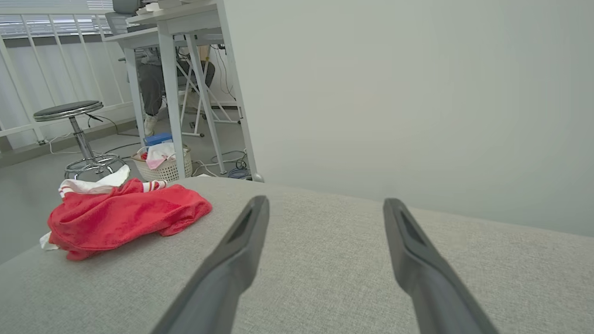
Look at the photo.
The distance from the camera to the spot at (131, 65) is 1.739 m.
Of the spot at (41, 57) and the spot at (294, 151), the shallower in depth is the spot at (294, 151).
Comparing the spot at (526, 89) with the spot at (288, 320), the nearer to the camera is the spot at (288, 320).
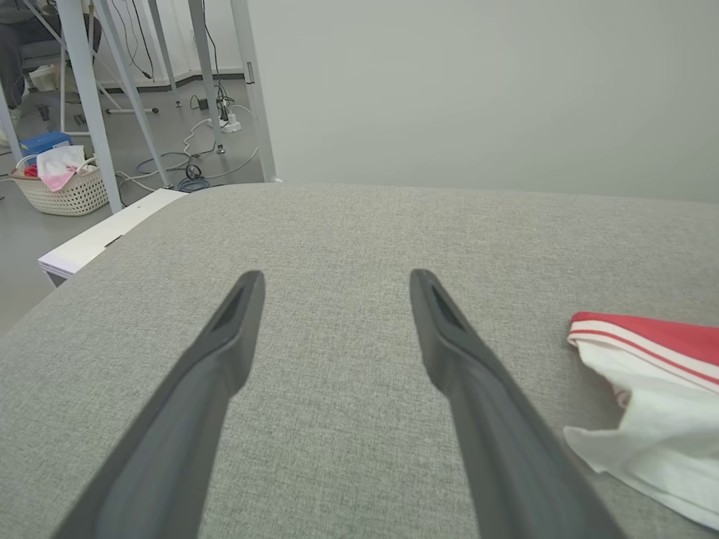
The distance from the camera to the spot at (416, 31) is 0.518 m.
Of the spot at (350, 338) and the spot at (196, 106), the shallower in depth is the spot at (350, 338).
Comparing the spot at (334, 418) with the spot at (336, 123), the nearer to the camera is the spot at (334, 418).
